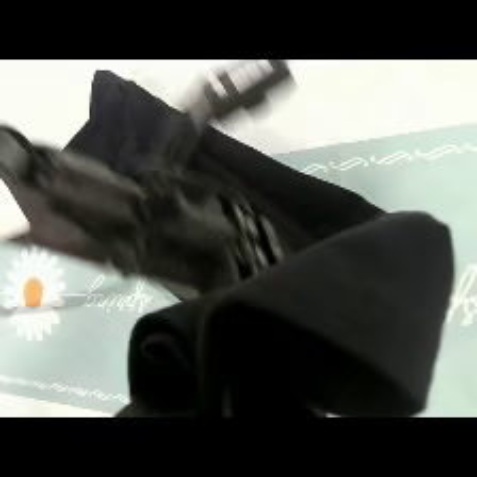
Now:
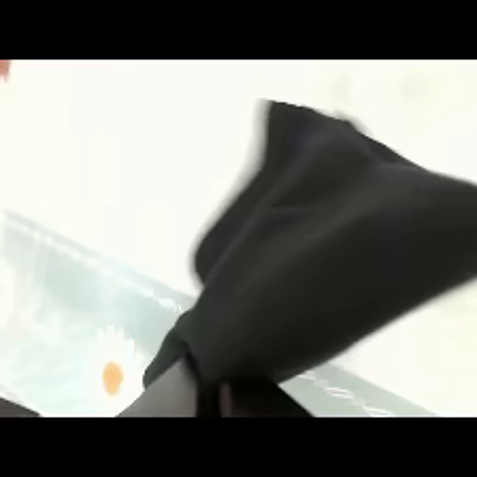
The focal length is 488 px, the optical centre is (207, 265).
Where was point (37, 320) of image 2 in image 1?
out of view
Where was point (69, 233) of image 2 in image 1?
out of view
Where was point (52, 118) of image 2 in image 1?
out of view
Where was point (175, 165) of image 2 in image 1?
[57, 84]
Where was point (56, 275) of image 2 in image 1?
out of view
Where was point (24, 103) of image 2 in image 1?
out of view
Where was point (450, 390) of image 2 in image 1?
[289, 129]
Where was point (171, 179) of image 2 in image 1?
[55, 97]
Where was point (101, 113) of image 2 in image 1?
out of view
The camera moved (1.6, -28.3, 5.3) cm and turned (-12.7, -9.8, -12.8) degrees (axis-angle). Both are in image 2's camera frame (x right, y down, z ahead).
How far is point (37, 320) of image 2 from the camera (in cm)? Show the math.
Match in image 1: out of view, so can't triangulate
Depth ≈ 71.0 cm
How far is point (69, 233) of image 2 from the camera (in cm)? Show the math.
Match in image 1: out of view, so can't triangulate
Depth ≈ 65.9 cm
